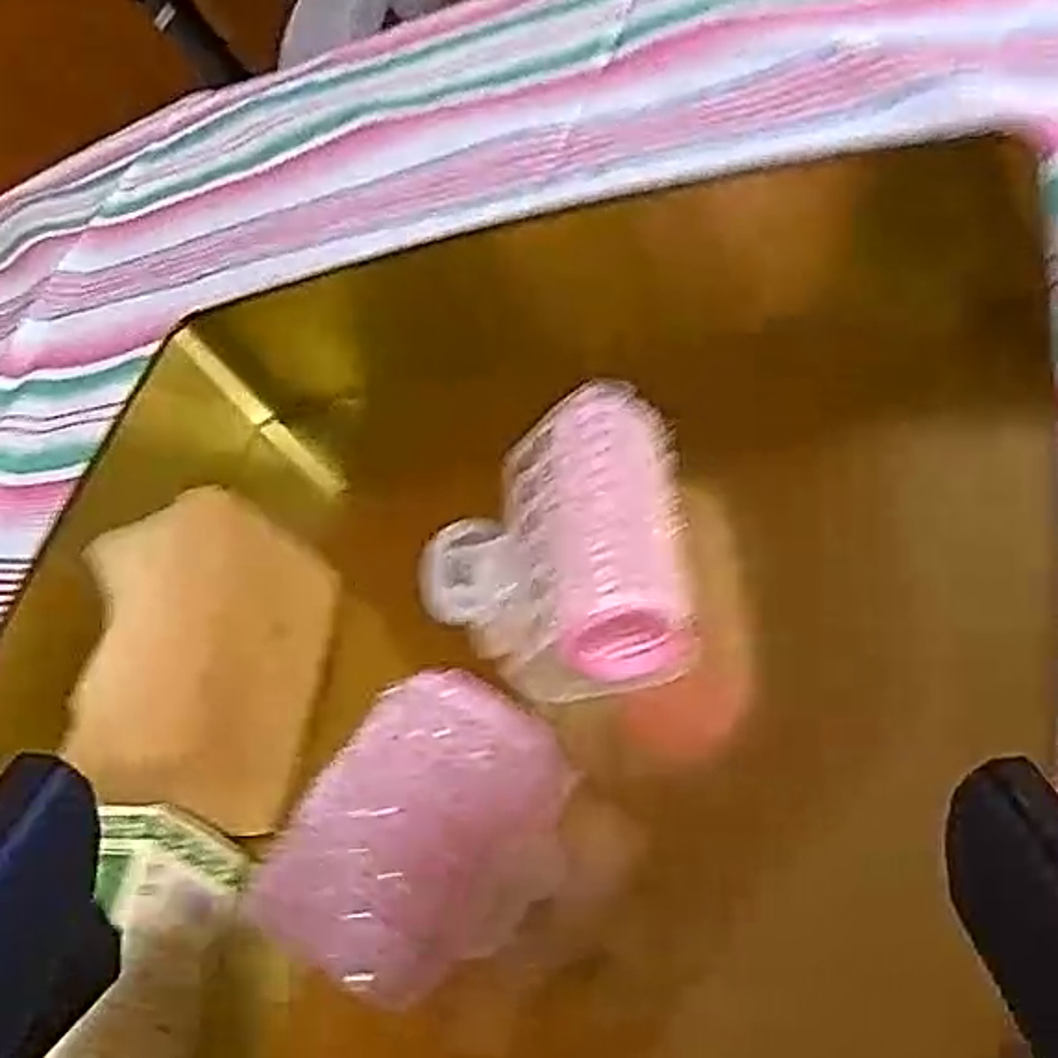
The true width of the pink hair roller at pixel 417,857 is 0.049 meters.
